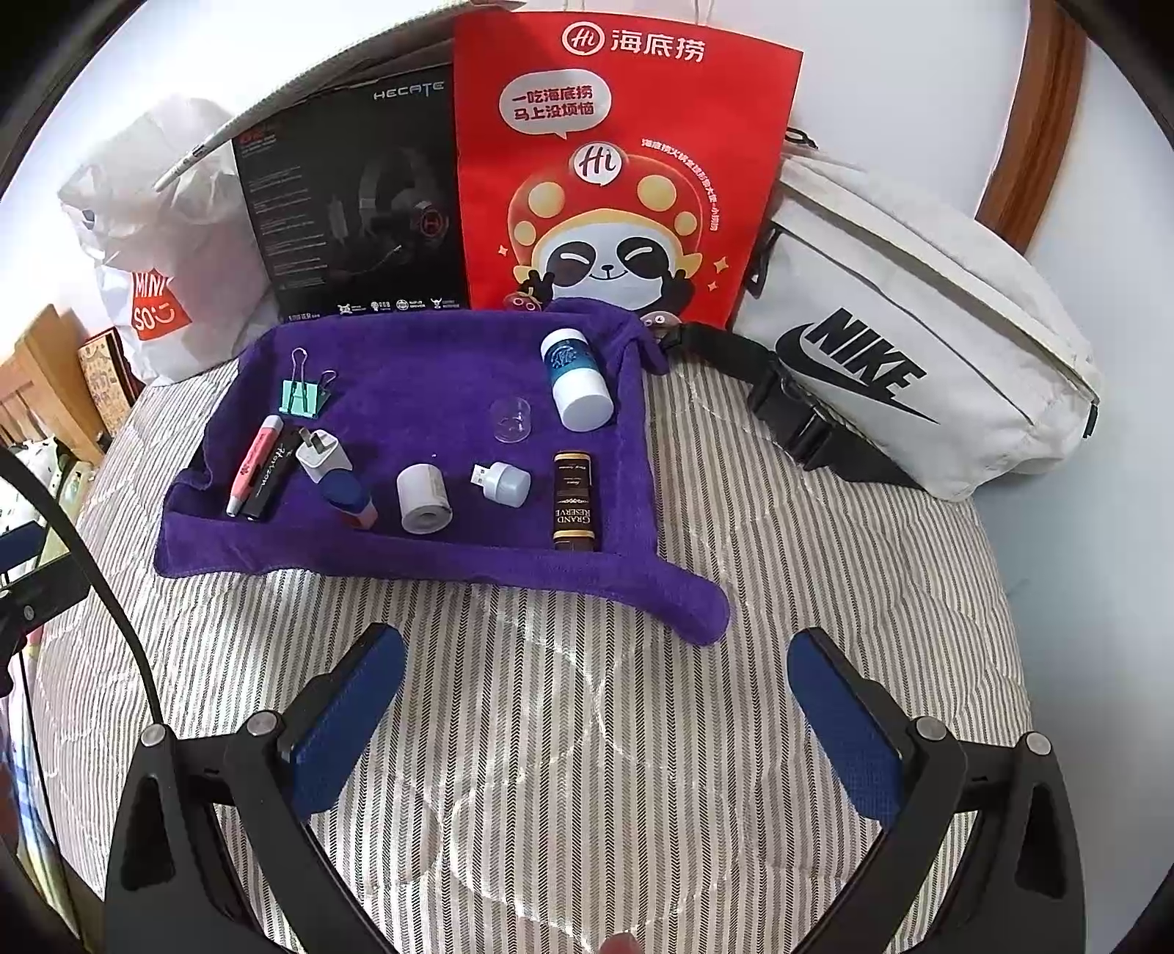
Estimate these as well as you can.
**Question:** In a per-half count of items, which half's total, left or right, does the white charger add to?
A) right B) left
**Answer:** B

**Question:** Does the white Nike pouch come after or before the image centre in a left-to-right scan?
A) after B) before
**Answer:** A

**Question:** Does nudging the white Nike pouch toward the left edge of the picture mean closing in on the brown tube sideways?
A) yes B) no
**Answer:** A

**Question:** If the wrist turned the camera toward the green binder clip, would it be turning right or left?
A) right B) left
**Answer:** B

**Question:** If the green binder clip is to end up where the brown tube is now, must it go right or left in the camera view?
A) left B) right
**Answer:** B

